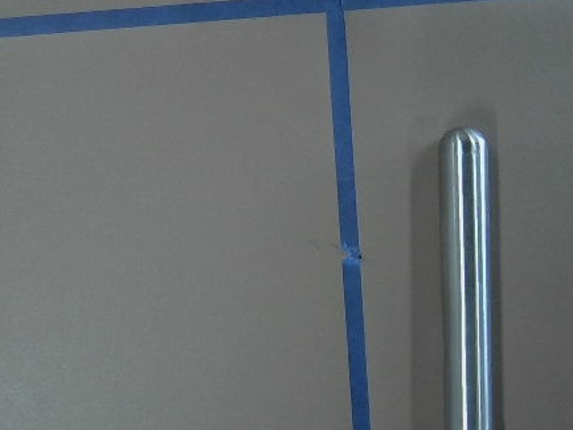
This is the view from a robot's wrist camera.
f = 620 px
The actual distance between the spot at (90, 48) and the spot at (237, 23) is close to 0.08 m.
In camera coordinates, the spot at (252, 315) has a depth of 0.34 m.
From the lens, the spot at (332, 27) is about 0.32 m away.
The real-world distance between the spot at (252, 315) and the spot at (50, 171) is approximately 0.13 m.
The z-distance from the camera to the spot at (50, 171) is 0.32 m.
Seen from the camera, the spot at (360, 261) lies at a depth of 0.34 m.
From the spot at (332, 27) to the spot at (352, 262) it is 0.13 m.
The depth at the spot at (90, 48) is 0.32 m.
